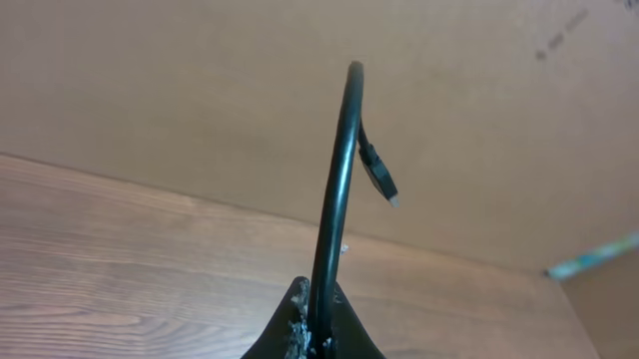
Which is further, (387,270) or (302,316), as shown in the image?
(387,270)

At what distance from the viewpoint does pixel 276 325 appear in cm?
6.5

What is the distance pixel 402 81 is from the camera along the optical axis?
49.9cm

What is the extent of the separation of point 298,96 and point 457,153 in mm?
323

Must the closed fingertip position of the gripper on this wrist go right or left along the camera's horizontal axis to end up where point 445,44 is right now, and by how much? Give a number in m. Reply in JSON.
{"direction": "right", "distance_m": 0.179}

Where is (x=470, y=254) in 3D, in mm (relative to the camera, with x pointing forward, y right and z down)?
(898, 418, 208)

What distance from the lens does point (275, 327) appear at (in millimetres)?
64

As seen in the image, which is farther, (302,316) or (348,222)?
(348,222)

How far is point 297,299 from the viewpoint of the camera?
77 mm

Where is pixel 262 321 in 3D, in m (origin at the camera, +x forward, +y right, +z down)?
(0.583, -0.105, 0.256)

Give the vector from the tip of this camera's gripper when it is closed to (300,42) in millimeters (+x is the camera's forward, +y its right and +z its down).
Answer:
(356, -28, -226)

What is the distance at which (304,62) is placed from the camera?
0.47 meters

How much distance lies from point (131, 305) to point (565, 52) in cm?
77.2

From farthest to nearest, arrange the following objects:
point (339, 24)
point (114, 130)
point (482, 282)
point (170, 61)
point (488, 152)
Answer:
point (482, 282), point (488, 152), point (114, 130), point (170, 61), point (339, 24)

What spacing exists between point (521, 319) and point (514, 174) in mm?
446

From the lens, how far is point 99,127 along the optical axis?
1.813 feet

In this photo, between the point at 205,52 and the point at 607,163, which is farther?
the point at 607,163

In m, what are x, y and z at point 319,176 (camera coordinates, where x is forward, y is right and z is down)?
(0.652, -0.003, -0.008)

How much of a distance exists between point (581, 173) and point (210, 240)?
2.544ft

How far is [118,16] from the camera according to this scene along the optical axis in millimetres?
421

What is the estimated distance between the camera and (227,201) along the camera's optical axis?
70.6 centimetres

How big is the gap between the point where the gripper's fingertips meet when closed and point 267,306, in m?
0.56

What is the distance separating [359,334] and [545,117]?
0.64 metres

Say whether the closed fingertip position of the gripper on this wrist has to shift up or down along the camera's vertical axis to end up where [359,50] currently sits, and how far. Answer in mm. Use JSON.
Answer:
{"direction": "up", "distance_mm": 219}

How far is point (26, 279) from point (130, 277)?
13.6 cm

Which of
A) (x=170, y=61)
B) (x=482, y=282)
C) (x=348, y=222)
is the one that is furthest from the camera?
(x=482, y=282)

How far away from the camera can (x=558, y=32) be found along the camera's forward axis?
449mm
